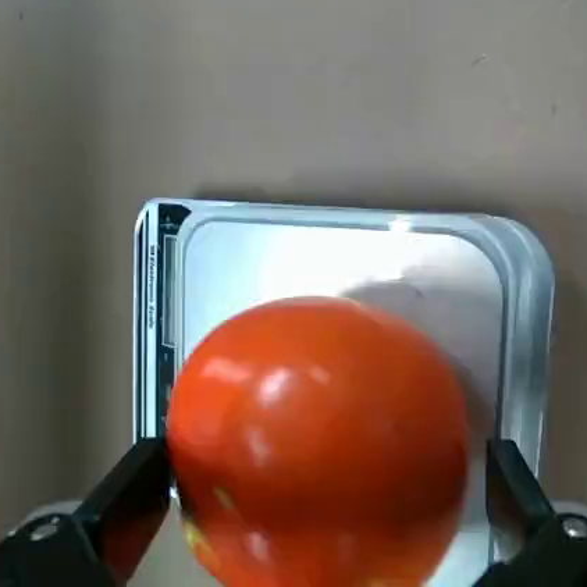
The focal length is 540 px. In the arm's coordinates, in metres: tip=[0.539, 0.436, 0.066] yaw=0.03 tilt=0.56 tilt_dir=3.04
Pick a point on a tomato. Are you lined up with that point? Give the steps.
Tomato: pixel (319, 430)
Spot straight below the gripper: (332, 444)
Offset right in the picture ≈ 0.017 m (as if seen from straight overhead; perspective puts the point's pixel left of the landing spot)
Offset up in the picture ≈ 0.017 m
Picture right, in the arm's axes = (cos(yaw), sin(yaw)) = (cos(0.03), sin(0.03)) = (1.000, 0.030)
Picture up, in the arm's axes = (-sin(yaw), cos(yaw)) = (-0.030, 1.000)
Move = offset right × picture right + offset up × picture up = 0.017 × (1.000, 0.030) + 0.017 × (-0.030, 1.000) = (0.016, 0.018) m
New position = tip + move = (0.539, 0.436) + (0.016, 0.018) = (0.555, 0.454) m
Length of the move = √(0.016² + 0.018²) = 0.024 m
Lined up (within 0.02 m)? 0.024 ≥ 0.02, so no
